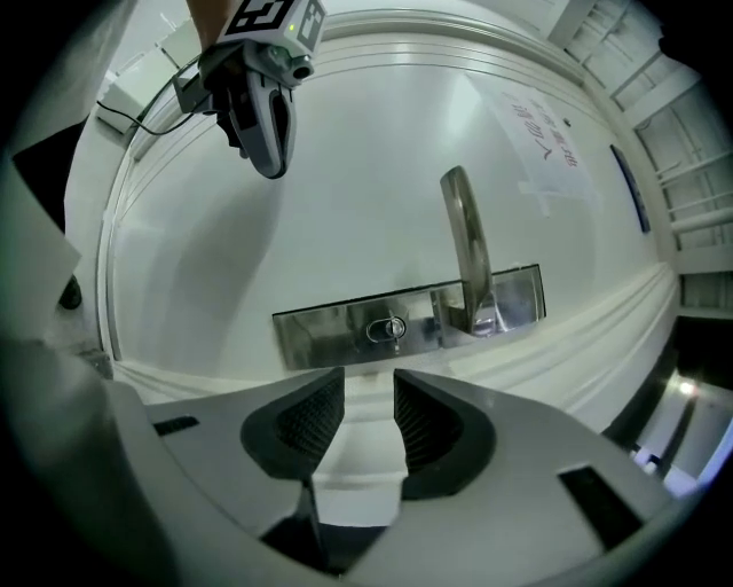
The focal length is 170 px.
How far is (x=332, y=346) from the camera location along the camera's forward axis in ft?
0.564

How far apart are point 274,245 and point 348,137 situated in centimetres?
17.4

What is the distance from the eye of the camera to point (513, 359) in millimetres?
146

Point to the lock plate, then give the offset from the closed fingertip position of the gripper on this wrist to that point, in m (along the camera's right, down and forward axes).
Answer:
(344, 327), offset (-0.018, -0.014, 0.065)

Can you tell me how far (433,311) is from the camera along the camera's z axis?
0.163m

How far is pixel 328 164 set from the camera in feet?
0.616

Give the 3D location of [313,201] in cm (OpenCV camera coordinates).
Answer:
(-6.7, -10.5, 18.8)

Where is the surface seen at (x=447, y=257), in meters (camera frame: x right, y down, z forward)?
(0.084, -0.034, 0.175)

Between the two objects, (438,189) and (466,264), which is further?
(438,189)

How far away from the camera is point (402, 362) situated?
0.541 feet

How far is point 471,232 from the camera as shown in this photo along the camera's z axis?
0.108m

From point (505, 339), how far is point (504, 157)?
0.796 ft

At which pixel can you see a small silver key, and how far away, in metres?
(392, 333), 0.166 metres

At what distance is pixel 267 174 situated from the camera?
13.5cm

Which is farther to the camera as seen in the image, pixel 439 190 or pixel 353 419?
pixel 439 190

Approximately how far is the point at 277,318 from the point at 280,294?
0.092 ft

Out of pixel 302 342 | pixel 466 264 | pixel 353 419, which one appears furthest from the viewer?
pixel 302 342

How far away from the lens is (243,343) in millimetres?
190
